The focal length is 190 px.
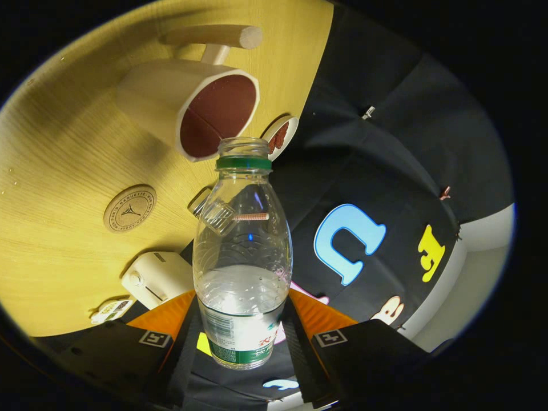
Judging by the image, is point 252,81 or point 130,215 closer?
point 252,81

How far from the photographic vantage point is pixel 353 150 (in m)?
0.822

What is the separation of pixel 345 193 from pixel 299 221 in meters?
0.247

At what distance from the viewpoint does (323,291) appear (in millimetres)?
641

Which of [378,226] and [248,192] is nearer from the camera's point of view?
[248,192]

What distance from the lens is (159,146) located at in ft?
0.631

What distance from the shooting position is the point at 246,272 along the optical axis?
3.51 inches

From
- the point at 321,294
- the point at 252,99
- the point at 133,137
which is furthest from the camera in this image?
the point at 321,294

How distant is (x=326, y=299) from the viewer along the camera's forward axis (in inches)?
25.02

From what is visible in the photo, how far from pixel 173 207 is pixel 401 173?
1064 millimetres

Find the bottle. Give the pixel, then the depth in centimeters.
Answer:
(242, 251), 9.0 centimeters

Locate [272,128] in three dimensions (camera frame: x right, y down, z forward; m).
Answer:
(0.003, -0.247, 0.482)

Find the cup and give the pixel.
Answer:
(193, 105)

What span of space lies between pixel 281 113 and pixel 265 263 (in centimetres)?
52.6

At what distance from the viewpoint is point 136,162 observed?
17.0cm

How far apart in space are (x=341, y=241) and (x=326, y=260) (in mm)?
105

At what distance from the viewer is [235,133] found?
0.428ft

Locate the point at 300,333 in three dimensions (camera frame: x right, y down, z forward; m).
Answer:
(0.018, 0.077, 0.077)

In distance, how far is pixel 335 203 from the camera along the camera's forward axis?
0.730 m
